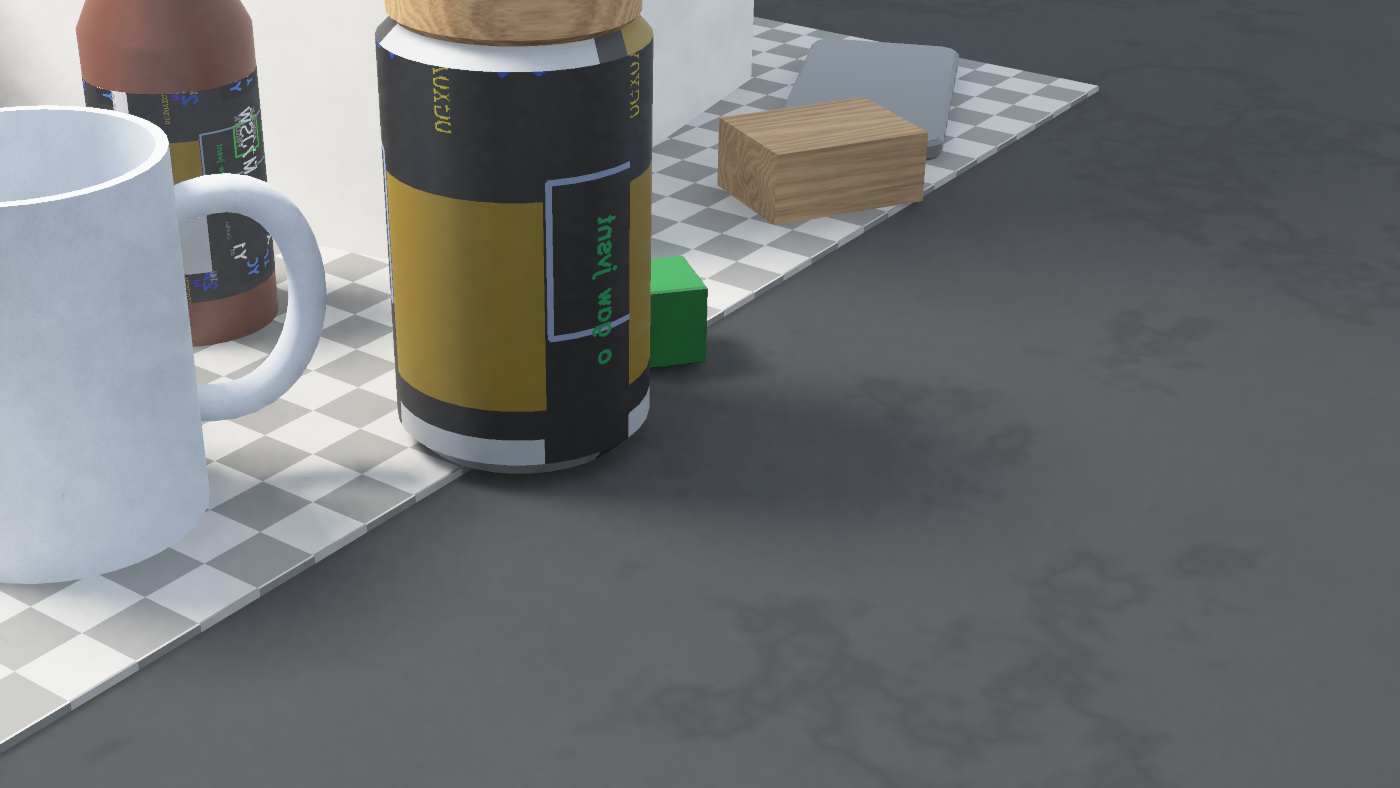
Looking at this photo, what's the depth of the mug located at [116, 340] (mm)? Roughly is fine. Number only. -> 425
What's the range from the camera to the point at [370, 55] (mm)? Roughly is fine. Number only. -> 596
Range to the point at [376, 599] (mm)? Roughly is fine. Number only. -> 443
Which of the block located at [821, 160] or the point at [780, 505] is the shorter distance from the camera? -> point at [780, 505]
The point at [709, 739] is how far from the camera (mm)? Roughly is fine. Number only. -> 397
Need to know if the point at [136, 111] is further from the camera than the point at [505, 592]. Return a boolean. -> true
Depth reading at the point at [771, 192] (mm)? Roughly is fine. Number only. -> 662
How far off is the mug located at [116, 340] from the block located at [821, 160] (mm)? Roughly is fine. Number only. -> 309
